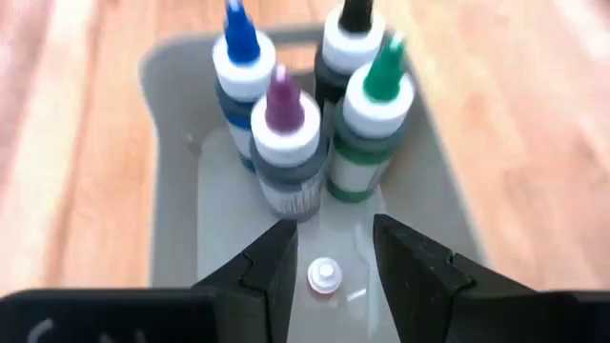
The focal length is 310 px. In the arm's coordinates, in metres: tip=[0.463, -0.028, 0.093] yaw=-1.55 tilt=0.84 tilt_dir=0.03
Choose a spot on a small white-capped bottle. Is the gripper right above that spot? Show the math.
Small white-capped bottle: pixel (324, 276)
Spot straight below the gripper: (326, 268)
Offset right in the image: about -0.001 m
Offset up in the image: about -0.005 m
Image right, in the arm's axes = (cos(yaw), sin(yaw)) = (cos(-1.55), sin(-1.55)) = (0.021, -1.000)
Image up, in the arm's axes = (-sin(yaw), cos(yaw)) = (1.000, 0.021)
Move = offset right * image right + offset up * image up = -0.001 * (0.021, -1.000) + (-0.005) * (1.000, 0.021) = (-0.005, 0.001) m
New position = tip + move = (0.463, -0.028) + (-0.005, 0.001) = (0.458, -0.027) m
Distance to move = sqrt((-0.005)^2 + 0.001^2) = 0.005 m
Lined up (within 0.02 m)? 0.005 < 0.02, so yes
